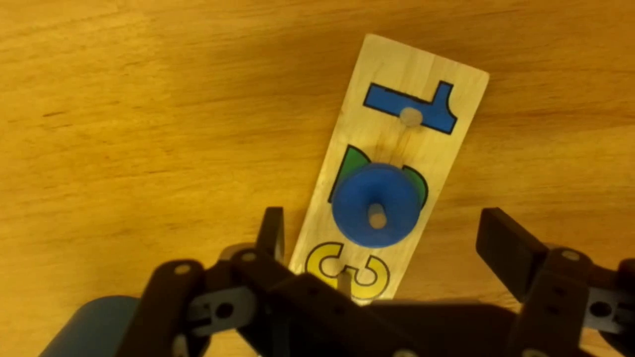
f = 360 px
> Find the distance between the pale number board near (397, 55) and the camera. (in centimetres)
I'd estimate 15.7 centimetres.
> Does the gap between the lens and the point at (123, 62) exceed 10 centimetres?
Yes
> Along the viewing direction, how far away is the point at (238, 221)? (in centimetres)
Maybe 19.0 centimetres.
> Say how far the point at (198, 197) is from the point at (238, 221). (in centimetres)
roughly 2.4 centimetres
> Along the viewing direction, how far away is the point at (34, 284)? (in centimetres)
Roughly 21.1 centimetres.
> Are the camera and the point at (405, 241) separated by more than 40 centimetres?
No
